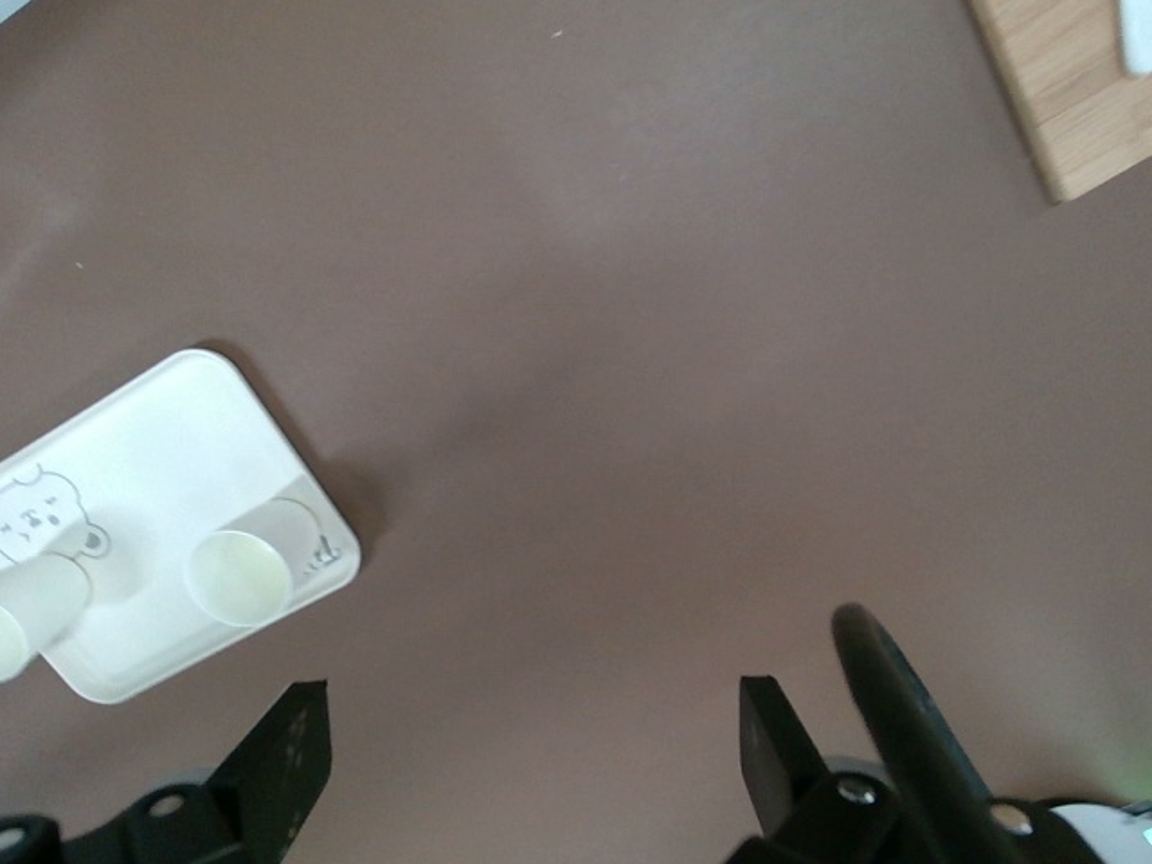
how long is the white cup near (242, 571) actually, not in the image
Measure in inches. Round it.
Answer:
4 inches
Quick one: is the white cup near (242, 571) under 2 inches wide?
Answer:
Nope
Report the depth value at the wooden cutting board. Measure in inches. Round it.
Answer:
17 inches
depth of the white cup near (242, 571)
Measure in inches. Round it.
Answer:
20 inches
